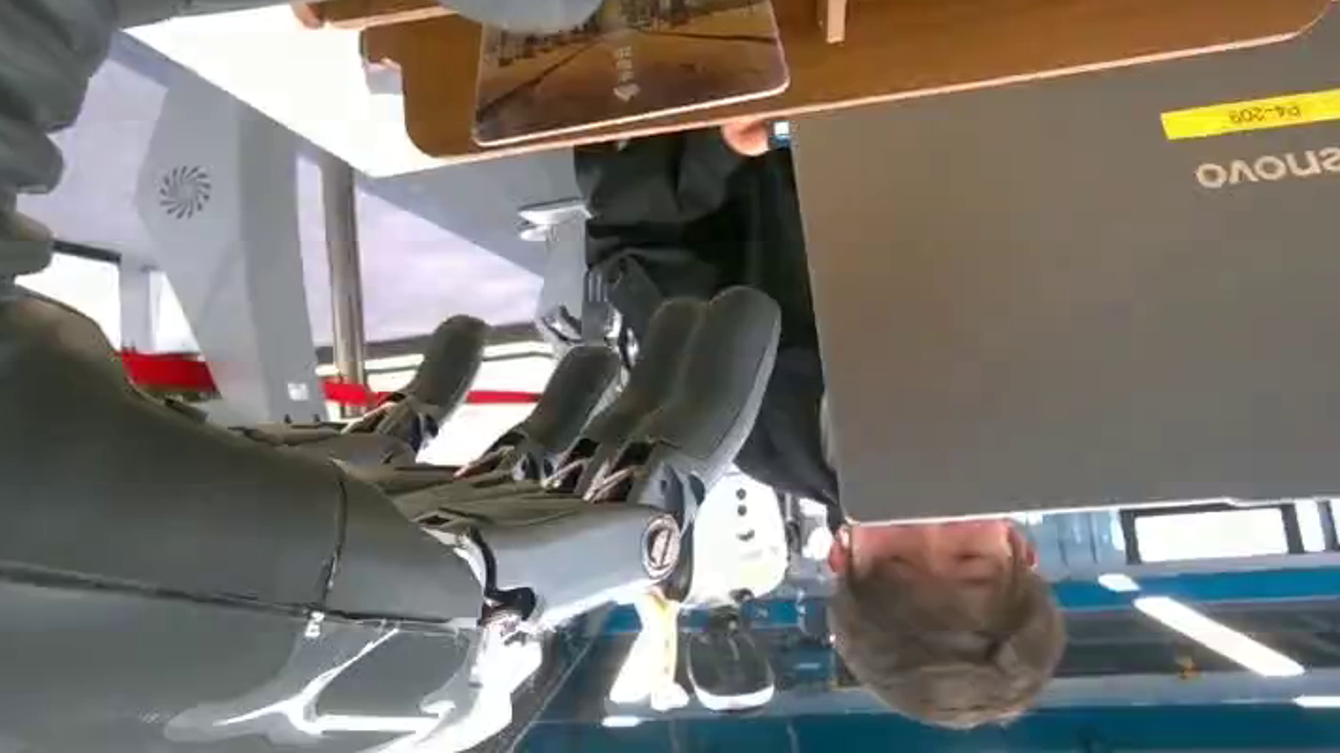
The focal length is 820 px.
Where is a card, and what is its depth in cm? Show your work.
Pixel: (629, 55)
Edges: (477, 80), (777, 24)
Size in pixels = sqrt((777 - 477)^2 + (80 - 24)^2) = 305 px
Actual size: about 5.5 cm
Distance from the camera = focal length * actual size / size in pixels = 820 * 5.5 / 305 = 14.8 cm
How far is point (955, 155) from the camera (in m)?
0.333
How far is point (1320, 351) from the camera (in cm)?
28.6
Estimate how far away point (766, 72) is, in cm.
13.6
